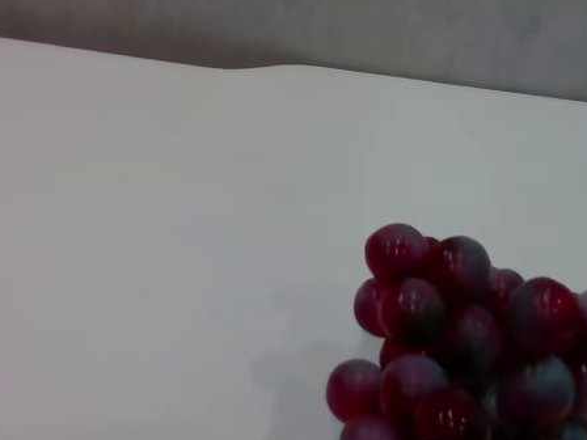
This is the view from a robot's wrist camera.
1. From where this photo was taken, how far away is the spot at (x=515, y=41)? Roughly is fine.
0.48 m
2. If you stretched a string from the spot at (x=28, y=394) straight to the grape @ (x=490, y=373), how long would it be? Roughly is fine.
0.15 m
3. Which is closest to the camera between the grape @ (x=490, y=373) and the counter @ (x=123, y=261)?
the grape
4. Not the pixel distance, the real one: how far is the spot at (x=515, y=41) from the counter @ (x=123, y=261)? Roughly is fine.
0.28 m
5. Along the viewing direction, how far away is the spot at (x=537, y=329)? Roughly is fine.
0.21 m
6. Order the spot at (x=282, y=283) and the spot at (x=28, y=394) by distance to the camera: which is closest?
the spot at (x=28, y=394)
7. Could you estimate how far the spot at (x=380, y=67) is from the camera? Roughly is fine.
0.50 m
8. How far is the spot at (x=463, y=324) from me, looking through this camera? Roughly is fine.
0.22 m
